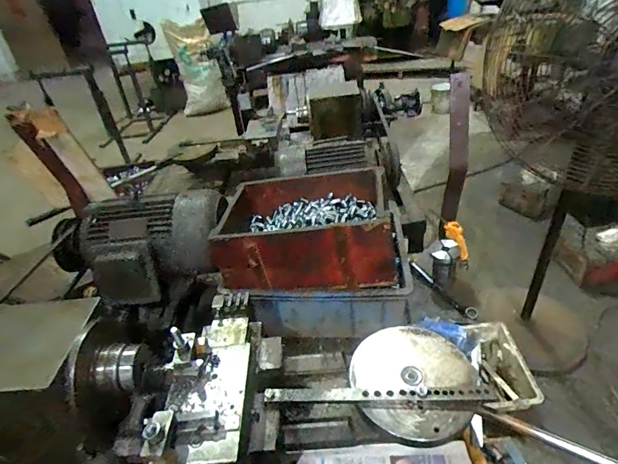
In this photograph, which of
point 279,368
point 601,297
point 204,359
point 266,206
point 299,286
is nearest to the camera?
point 204,359

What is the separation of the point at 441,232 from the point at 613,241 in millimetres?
1269

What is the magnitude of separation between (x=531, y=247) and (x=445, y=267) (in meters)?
1.736

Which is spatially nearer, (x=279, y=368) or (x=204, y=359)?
(x=204, y=359)

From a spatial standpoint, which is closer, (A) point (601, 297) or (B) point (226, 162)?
(B) point (226, 162)

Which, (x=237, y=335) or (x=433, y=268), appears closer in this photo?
(x=237, y=335)

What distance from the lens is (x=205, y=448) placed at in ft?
1.593

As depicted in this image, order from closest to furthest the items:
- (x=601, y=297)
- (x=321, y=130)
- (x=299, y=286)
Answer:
(x=299, y=286) → (x=321, y=130) → (x=601, y=297)

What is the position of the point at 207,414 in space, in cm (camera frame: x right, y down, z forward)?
(-13.4, 24.1, 51.1)

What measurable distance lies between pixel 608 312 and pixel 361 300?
148.1 centimetres

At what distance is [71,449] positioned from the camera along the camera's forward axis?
0.742m

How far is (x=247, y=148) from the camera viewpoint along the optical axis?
1424 mm

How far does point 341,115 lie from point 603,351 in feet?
4.659

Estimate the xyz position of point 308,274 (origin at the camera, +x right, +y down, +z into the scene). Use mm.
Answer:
(-1, 88, 795)

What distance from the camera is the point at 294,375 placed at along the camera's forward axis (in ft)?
2.168

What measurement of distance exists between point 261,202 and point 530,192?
6.547ft

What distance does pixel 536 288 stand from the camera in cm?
153.5

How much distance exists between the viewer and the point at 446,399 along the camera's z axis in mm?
553

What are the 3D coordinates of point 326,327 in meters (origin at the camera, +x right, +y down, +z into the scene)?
(0.038, 0.210, 0.848)

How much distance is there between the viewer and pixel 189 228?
839 millimetres

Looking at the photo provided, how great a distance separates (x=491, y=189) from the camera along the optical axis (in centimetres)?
244.3

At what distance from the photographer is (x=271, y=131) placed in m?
1.422

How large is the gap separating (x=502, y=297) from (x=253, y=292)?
1343mm
